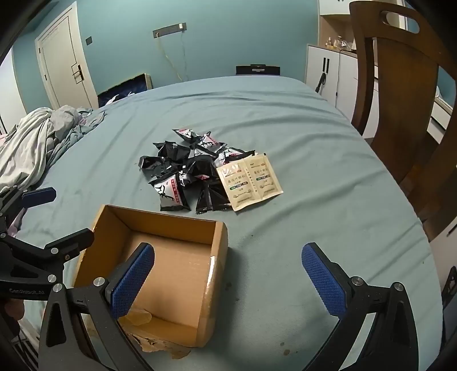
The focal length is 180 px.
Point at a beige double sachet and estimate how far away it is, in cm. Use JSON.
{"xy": [250, 181], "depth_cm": 28.6}
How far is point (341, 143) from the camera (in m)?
0.378
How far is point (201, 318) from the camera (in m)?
0.138
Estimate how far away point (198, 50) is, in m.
1.253
